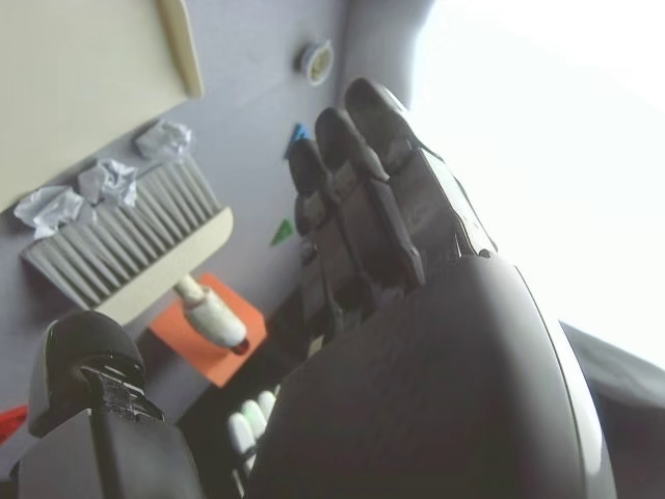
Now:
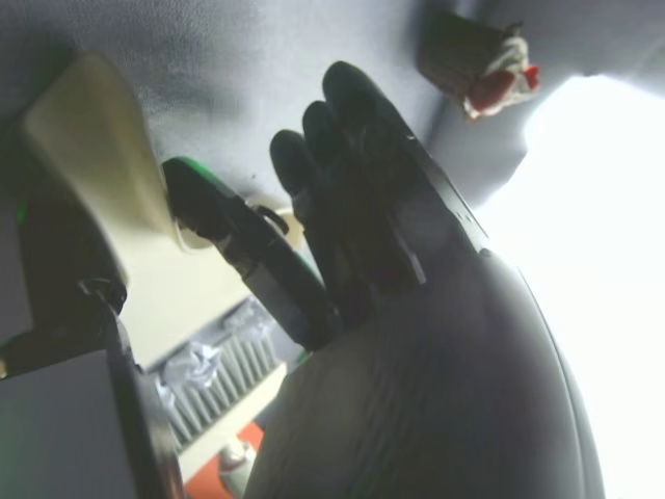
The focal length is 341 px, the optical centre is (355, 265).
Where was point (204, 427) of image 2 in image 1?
[150, 261]
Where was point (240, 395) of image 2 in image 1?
[184, 235]
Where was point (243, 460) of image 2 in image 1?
[204, 299]
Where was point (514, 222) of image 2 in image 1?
[460, 39]
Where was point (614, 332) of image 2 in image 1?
[575, 152]
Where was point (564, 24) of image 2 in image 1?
out of view
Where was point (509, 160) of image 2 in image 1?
out of view
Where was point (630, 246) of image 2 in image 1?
[577, 34]
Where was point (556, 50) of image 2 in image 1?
out of view
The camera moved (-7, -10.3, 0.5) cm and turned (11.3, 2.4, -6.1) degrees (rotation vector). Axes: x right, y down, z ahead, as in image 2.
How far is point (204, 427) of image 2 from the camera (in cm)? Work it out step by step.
Same point in image 1: (150, 261)
Lens distortion: small
With the camera's turn undone = (150, 261) rotated by (-11.3, -2.4, 6.1) degrees = (126, 306)
Disparity in y = 306 - 427 = -121 px
Pixels from centre = 306 - 265 = 41 px
Depth = (focal length · move down - pixels from centre · move ahead) / disparity = (341 · (-10.3) - 41 · 0.5) / (-121) = (-3512.3 - 20.5) / (-121) = -3532.8 / (-121) = 29.2 cm
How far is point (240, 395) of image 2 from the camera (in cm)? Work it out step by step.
Same point in image 1: (184, 235)
Lens distortion: small
With the camera's turn undone = (184, 235) rotated by (-11.3, -2.4, 6.1) degrees = (167, 283)
Disparity in y = 283 - 395 = -112 px
Pixels from centre = 283 - 265 = 18 px
Depth = (focal length · move down - pixels from centre · move ahead) / disparity = (341 · (-10.3) - 18 · 0.5) / (-112) = (-3512.3 - 9) / (-112) = -3521.3 / (-112) = 31.4 cm
